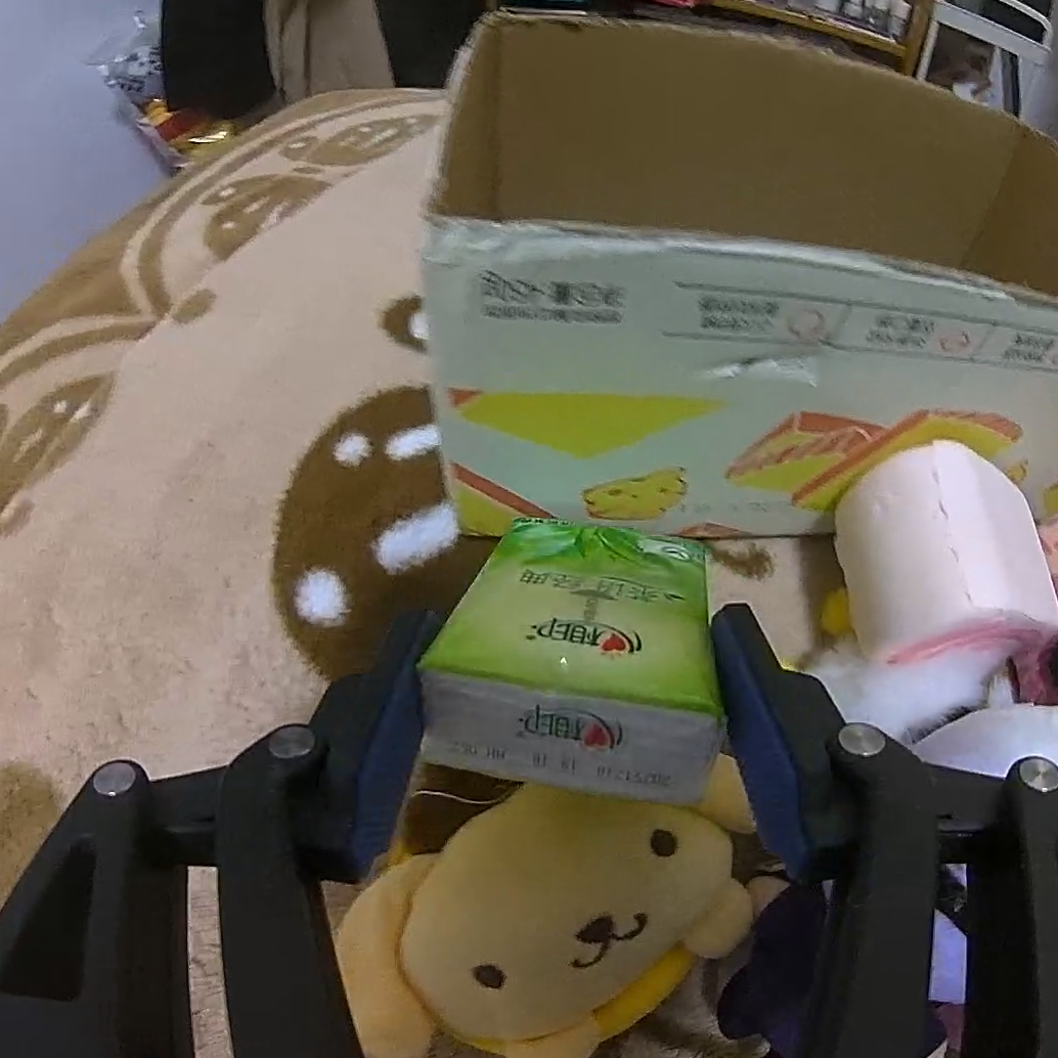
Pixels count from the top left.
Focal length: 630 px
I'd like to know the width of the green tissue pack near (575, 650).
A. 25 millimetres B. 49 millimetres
B
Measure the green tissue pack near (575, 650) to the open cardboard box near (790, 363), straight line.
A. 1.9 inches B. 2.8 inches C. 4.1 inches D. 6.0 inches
B
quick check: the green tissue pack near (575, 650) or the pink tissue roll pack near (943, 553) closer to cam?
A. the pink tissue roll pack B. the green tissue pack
B
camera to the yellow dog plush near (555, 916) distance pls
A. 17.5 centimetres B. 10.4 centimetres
B
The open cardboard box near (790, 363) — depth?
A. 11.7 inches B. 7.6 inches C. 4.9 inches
C
